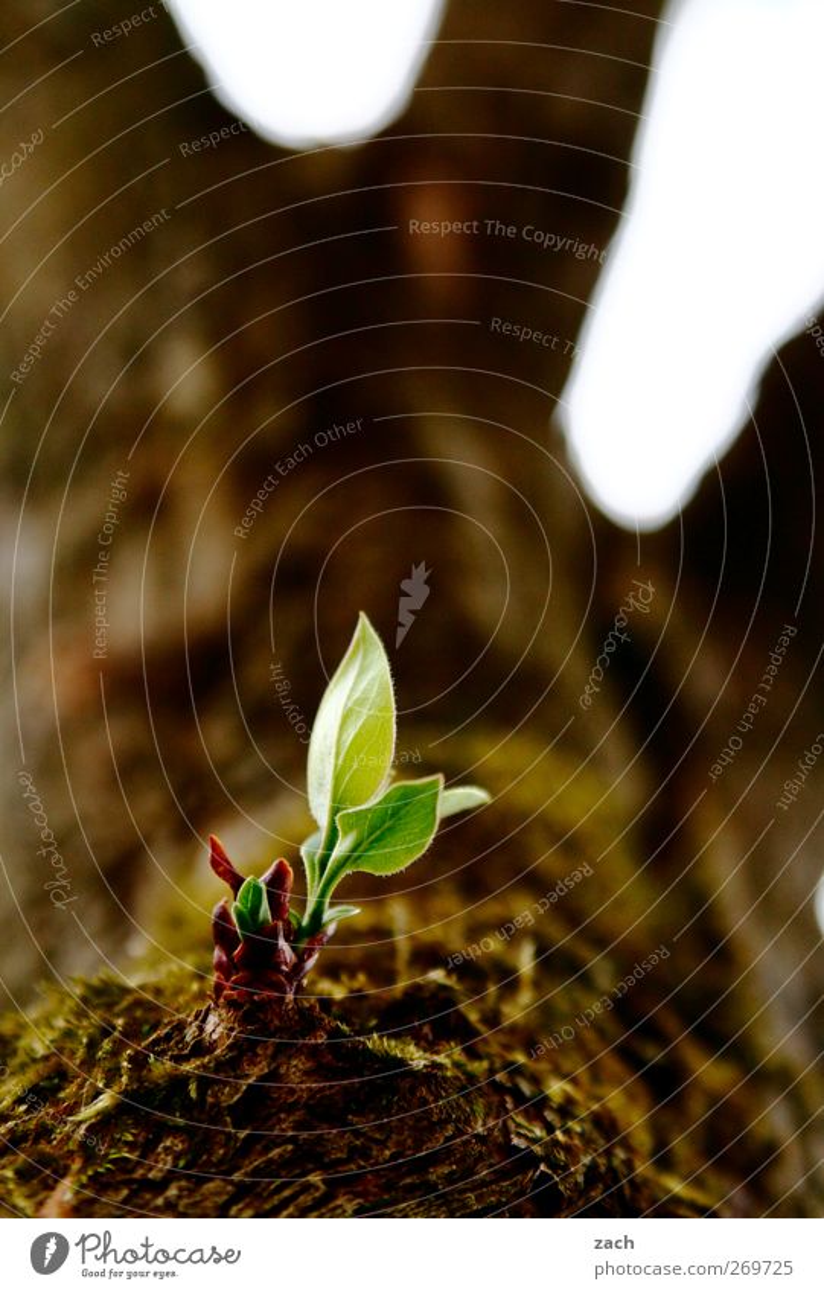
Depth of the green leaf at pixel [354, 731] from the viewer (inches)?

Approx. 6 inches

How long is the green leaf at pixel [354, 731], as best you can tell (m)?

Approx. 0.03 meters

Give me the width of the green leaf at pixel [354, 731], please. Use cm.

Approx. 1 centimeter

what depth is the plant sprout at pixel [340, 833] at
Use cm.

Approx. 15 centimeters

